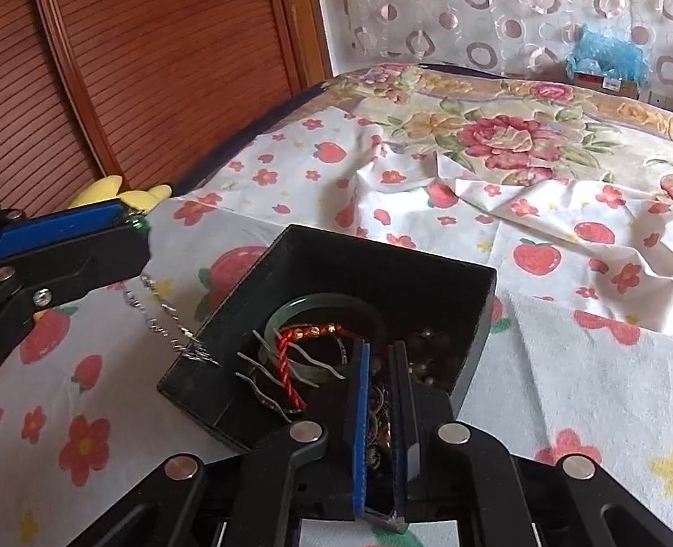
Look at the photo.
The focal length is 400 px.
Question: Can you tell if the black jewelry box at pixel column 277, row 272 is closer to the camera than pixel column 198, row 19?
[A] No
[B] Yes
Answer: B

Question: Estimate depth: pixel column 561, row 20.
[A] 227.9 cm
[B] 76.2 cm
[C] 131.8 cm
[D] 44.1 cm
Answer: C

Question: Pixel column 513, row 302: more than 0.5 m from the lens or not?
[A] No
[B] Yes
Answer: A

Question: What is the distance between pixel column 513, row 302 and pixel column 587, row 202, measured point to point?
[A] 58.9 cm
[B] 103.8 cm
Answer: A

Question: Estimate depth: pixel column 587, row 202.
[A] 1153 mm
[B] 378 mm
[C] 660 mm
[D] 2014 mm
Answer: C

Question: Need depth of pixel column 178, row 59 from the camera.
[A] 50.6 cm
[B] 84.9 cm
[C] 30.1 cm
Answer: B

